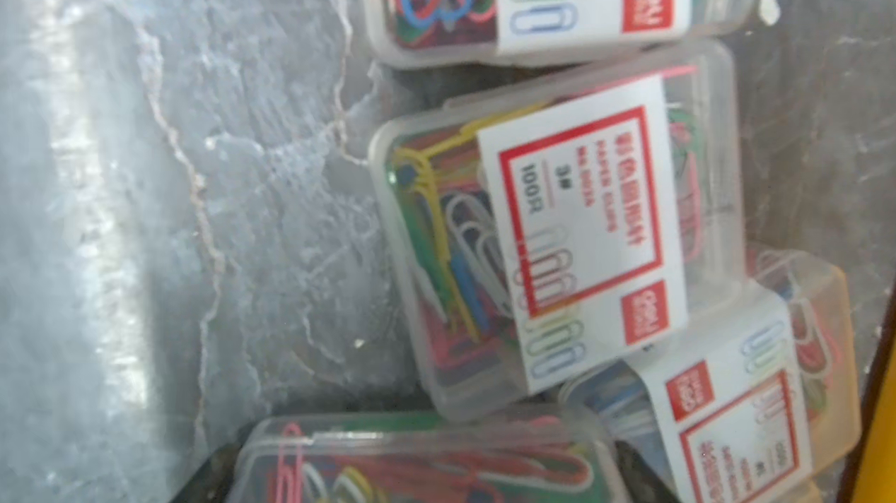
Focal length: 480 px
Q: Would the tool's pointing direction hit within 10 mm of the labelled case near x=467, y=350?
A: no
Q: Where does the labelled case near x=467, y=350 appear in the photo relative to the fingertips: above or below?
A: above
